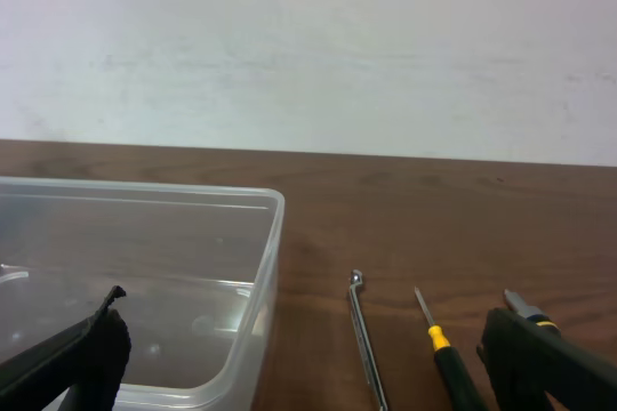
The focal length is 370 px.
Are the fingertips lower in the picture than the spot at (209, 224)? yes
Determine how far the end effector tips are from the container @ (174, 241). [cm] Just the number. 27.7
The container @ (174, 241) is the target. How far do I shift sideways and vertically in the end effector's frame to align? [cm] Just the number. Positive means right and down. (-12.0, 10.4)
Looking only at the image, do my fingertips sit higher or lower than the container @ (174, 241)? lower
